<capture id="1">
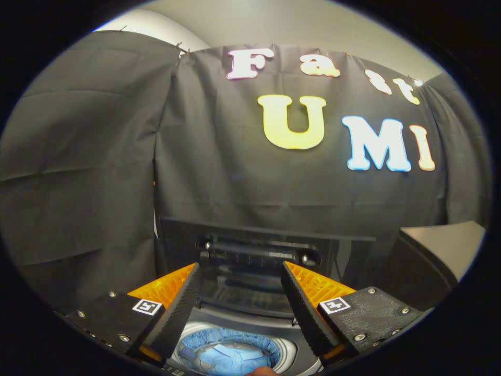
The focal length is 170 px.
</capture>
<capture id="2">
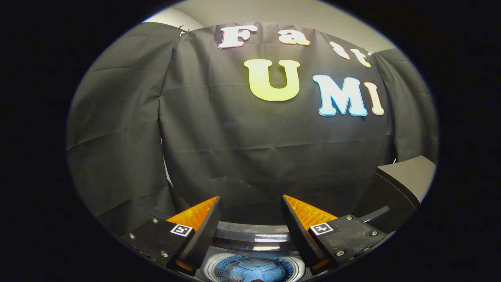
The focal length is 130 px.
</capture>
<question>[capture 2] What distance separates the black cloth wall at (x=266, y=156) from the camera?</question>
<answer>approximately 0.662 meters</answer>
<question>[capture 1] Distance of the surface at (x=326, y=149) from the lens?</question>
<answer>approximately 0.694 meters</answer>
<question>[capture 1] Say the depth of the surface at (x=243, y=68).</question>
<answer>approximately 0.713 meters</answer>
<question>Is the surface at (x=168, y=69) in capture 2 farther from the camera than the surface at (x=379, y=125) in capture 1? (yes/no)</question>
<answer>no</answer>
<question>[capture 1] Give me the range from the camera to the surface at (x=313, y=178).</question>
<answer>approximately 0.702 meters</answer>
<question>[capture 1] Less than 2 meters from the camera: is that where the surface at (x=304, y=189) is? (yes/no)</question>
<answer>yes</answer>
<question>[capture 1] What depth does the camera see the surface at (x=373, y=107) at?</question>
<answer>approximately 0.607 meters</answer>
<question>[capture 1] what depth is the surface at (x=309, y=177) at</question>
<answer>approximately 0.704 meters</answer>
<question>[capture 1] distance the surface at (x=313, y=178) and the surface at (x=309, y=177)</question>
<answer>approximately 0.015 meters</answer>
